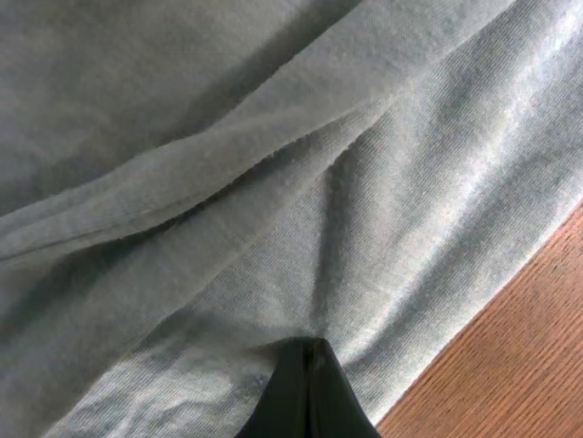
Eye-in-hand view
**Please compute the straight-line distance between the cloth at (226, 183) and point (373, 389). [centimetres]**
6.5 cm

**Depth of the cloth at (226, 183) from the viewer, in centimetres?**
8.1 cm

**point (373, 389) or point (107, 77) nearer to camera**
Point (107, 77)

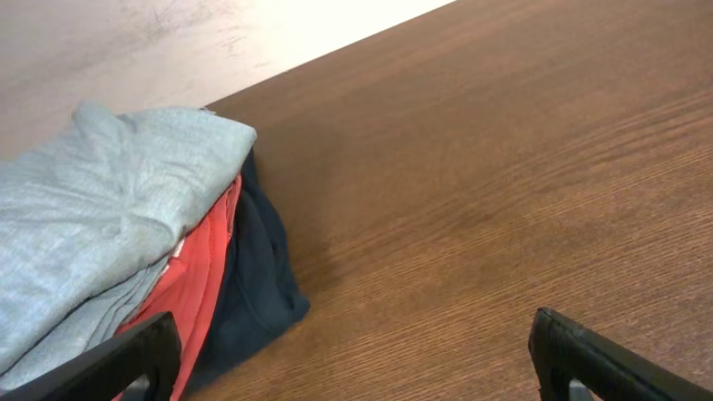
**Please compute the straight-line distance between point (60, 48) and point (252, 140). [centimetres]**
43.1 cm

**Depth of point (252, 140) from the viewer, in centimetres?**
28.1 cm

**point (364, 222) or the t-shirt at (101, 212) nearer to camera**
The t-shirt at (101, 212)

